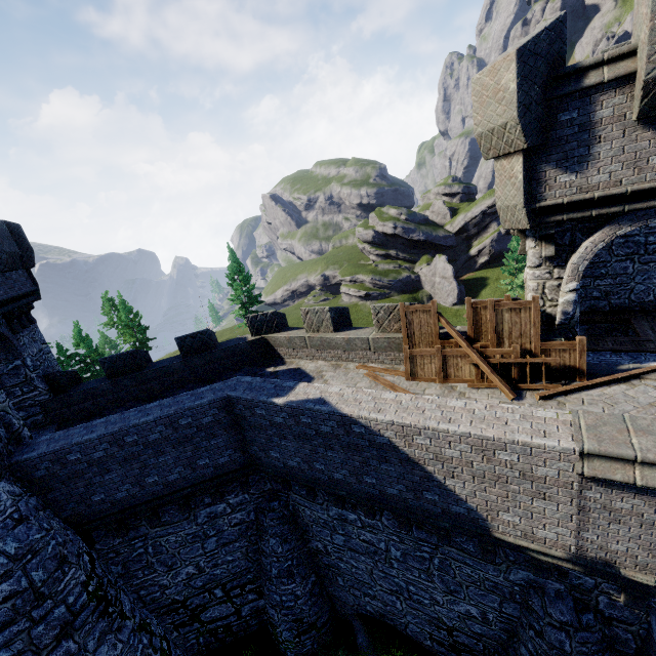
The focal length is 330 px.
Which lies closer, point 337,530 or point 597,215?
point 597,215

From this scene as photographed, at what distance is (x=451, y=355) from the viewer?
9.35 meters

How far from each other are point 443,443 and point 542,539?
249 cm

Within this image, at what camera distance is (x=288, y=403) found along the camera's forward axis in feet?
27.6

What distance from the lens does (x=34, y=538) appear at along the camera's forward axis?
7.68 metres

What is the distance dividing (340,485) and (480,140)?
30.7 ft

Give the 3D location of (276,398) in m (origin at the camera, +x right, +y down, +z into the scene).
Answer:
(-1.38, 1.87, 8.72)

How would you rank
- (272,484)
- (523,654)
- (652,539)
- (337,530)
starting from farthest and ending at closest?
(272,484) > (337,530) > (523,654) > (652,539)

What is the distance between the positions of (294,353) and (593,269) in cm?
1105

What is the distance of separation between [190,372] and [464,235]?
60.5m

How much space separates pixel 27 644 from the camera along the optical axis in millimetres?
7391

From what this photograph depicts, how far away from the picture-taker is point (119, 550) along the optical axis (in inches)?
424

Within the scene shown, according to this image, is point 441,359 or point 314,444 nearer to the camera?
point 314,444

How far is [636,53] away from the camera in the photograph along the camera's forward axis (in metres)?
6.07

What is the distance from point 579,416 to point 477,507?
8.81 feet

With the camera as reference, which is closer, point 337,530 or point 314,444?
point 314,444

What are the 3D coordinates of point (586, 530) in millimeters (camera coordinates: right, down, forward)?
(4503, 3522, 5707)

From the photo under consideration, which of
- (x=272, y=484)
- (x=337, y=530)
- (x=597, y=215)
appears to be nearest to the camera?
(x=597, y=215)

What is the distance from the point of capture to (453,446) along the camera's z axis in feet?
20.9

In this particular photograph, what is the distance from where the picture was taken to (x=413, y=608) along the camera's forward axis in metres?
10.1

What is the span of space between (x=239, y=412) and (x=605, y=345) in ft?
35.5

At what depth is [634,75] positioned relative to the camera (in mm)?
6133

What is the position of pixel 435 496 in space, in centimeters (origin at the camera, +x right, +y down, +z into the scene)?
(233, 367, 714)
